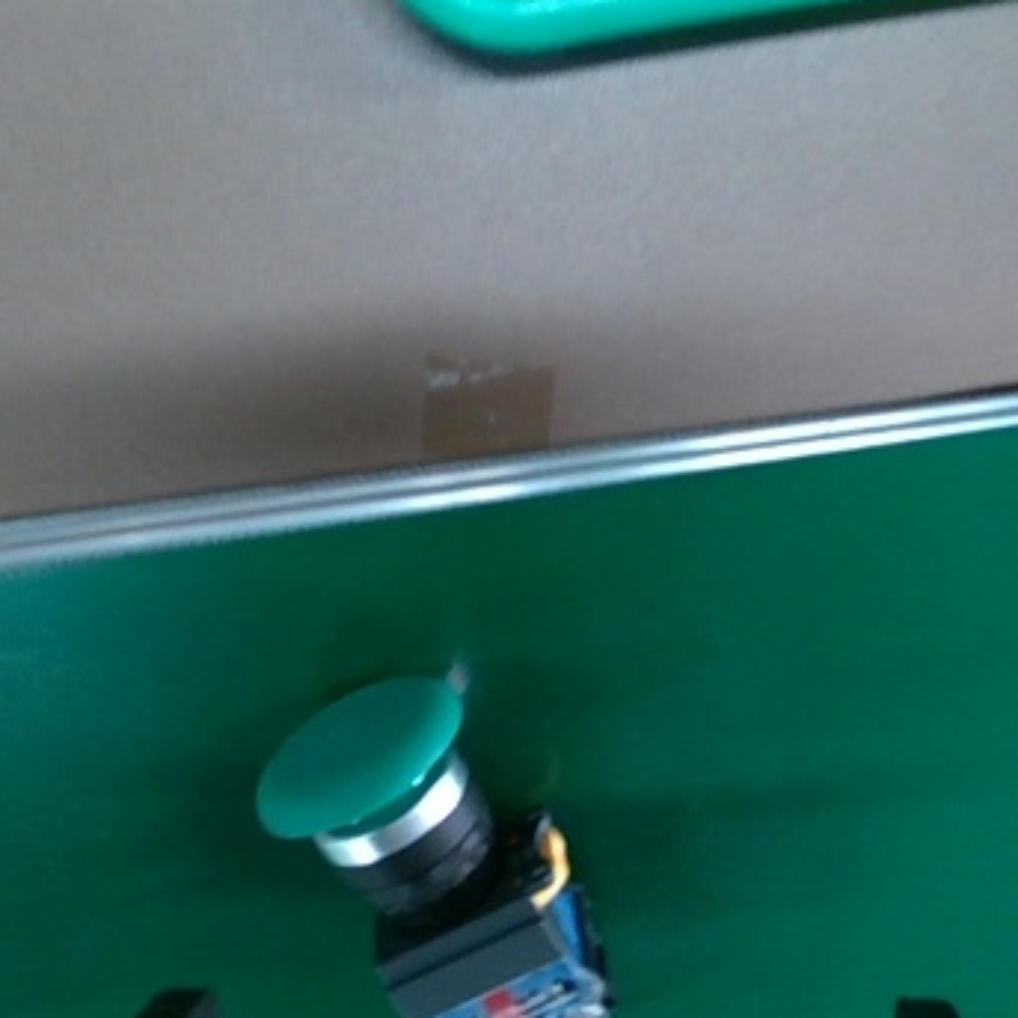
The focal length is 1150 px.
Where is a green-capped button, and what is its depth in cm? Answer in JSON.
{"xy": [354, 767], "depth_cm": 20.0}
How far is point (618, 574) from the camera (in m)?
0.21
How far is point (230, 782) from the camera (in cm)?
21.5
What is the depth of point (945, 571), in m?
0.21
